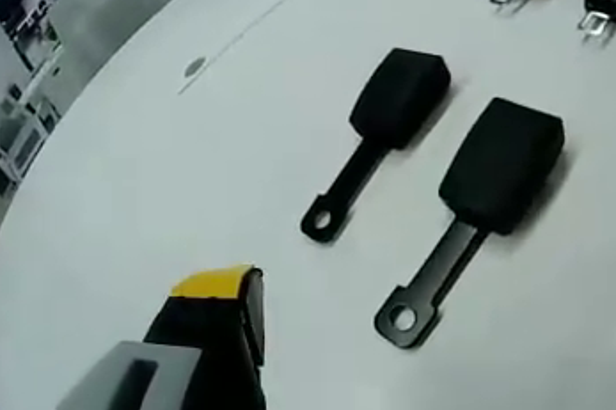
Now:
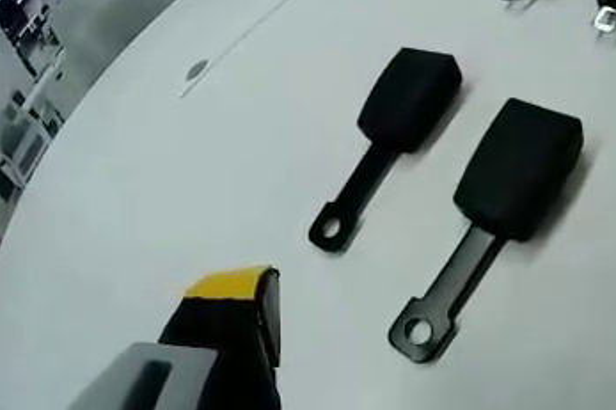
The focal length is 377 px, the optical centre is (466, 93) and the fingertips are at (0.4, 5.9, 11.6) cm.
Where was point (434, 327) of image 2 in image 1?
[418, 314]
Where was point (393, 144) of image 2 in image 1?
[383, 140]
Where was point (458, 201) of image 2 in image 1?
[443, 195]
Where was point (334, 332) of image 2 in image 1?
[323, 320]
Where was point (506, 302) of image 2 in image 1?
[489, 292]
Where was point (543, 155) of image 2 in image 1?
[525, 152]
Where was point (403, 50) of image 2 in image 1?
[394, 51]
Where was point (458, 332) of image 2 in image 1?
[441, 320]
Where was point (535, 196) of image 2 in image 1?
[517, 191]
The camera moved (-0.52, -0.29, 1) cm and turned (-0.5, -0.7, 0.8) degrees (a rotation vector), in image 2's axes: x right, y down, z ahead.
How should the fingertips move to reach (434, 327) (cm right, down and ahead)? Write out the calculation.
In image 1: (418, 314)
Lens distortion: too large to triangulate
Depth ≈ 16.3 cm
Right of the camera ≈ -1.6 cm
Down from the camera ≈ 11.8 cm
From the fingertips = (right, down, depth) - fingertips = (-1.6, 11.8, 16.3) - (0.4, 5.9, 11.6) = (-2.0, 5.9, 4.7) cm
Between the fingers? no
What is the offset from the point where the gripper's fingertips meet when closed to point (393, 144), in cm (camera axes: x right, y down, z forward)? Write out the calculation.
In image 1: (383, 140)
Lens distortion: small
Without the rotation = (383, 140) rotated by (0.5, 0.7, -0.8) degrees = (389, 138)
Parallax in y = 138 - 144 = -6 px, too small to triangulate
Depth ≈ 24.7 cm
Right of the camera ≈ -4.9 cm
Down from the camera ≈ 3.5 cm
From the fingertips = (right, down, depth) - fingertips = (-4.9, 3.5, 24.7) - (0.4, 5.9, 11.6) = (-5.3, -2.4, 13.1) cm
Between the fingers? no
